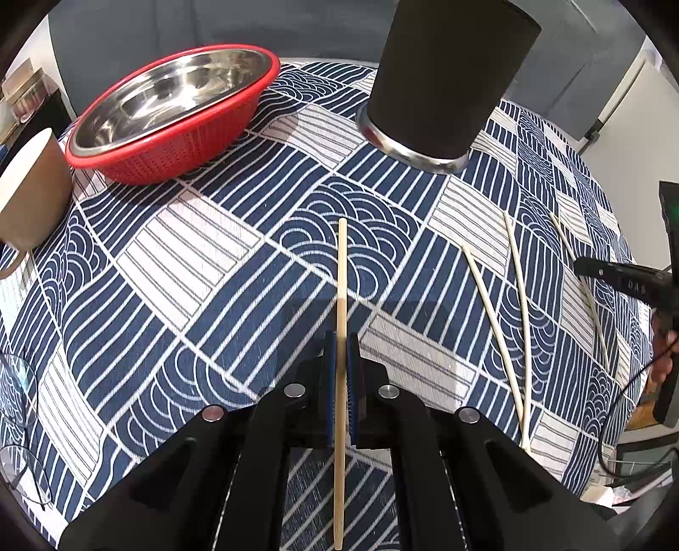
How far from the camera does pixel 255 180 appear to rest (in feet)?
0.546

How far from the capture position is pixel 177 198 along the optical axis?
15.1cm

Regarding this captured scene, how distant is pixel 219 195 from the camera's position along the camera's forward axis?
0.157m

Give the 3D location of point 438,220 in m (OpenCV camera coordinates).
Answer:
(0.073, -0.040, 0.178)

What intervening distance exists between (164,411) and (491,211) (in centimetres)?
27.6

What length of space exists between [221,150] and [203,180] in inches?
0.99

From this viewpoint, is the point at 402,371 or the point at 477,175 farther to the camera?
the point at 477,175

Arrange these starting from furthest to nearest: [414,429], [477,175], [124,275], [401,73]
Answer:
[477,175], [401,73], [124,275], [414,429]

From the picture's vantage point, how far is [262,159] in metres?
0.176

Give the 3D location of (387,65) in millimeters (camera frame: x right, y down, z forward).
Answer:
(38, -164, 152)

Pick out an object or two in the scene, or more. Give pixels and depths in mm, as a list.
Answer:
- tabletop (191, 254): 137 mm

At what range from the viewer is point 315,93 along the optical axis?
23.0 centimetres

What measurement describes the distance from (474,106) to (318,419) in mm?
213

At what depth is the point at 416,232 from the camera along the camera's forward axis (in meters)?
0.170

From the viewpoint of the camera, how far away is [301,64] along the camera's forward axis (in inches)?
10.29

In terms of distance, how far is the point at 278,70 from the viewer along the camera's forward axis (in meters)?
0.138

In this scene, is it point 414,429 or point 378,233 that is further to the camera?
point 378,233

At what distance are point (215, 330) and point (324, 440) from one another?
8.5 cm
